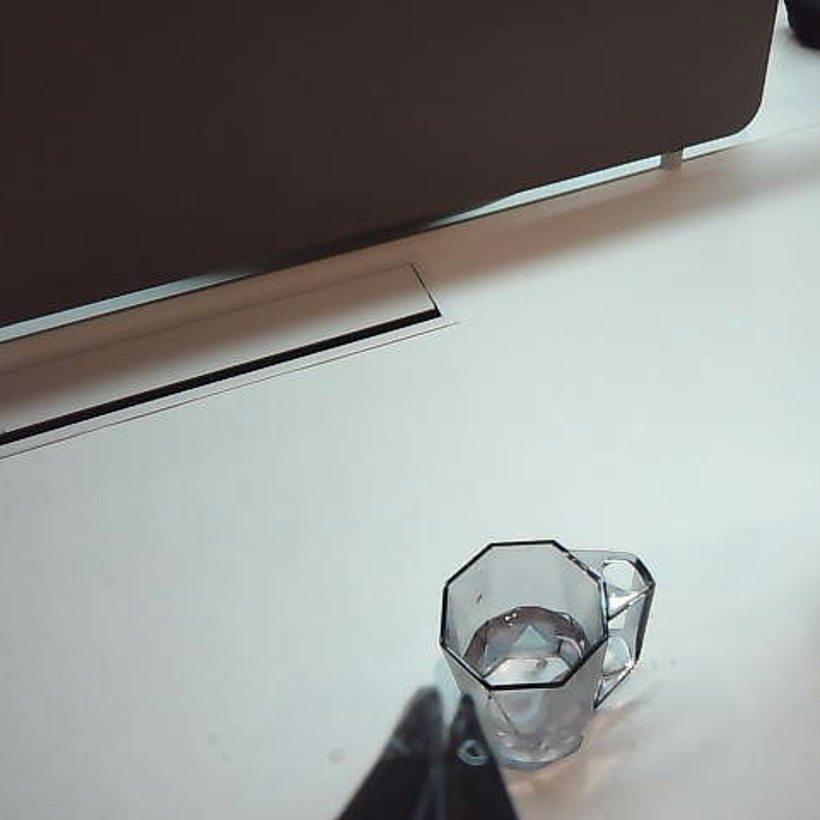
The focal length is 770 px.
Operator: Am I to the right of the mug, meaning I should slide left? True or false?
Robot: False.
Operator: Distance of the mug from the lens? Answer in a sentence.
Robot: The camera sees the mug at a depth of 428mm.
